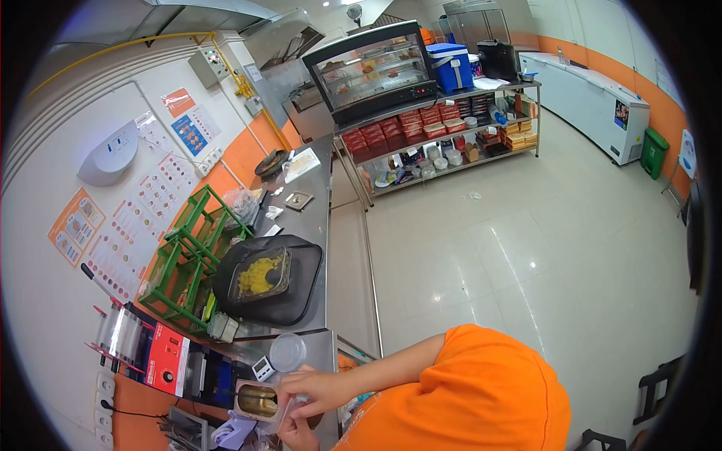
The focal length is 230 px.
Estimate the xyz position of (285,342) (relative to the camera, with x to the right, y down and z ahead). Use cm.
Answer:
(-20.7, 32.9, 63.5)

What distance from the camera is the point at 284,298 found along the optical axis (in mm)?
834

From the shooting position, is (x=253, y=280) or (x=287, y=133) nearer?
(x=253, y=280)

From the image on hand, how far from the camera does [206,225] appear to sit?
1041mm

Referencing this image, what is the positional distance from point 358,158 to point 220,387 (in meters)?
1.92

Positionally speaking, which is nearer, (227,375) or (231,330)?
(227,375)

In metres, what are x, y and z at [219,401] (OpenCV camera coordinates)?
(-0.444, 0.553, 0.520)

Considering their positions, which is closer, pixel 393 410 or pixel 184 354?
pixel 393 410

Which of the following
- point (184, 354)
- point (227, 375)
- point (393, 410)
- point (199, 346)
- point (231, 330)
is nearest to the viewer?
point (393, 410)

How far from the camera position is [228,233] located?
1118 millimetres

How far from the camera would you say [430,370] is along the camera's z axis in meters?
0.23

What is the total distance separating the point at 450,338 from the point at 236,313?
2.580 ft

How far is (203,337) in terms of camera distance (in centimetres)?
81.1

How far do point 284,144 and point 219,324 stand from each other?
6.688ft

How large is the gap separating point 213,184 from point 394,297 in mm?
1448

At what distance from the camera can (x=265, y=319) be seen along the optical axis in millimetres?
801

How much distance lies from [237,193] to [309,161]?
48.6 centimetres

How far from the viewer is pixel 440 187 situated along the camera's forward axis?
1973 millimetres

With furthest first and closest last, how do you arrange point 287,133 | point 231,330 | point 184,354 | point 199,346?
point 287,133
point 231,330
point 199,346
point 184,354

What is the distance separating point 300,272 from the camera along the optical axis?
34.37 inches

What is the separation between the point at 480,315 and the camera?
116.8 cm

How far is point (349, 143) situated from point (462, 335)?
6.407 feet

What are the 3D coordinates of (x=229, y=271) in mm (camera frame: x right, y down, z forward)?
(-516, 151, 859)
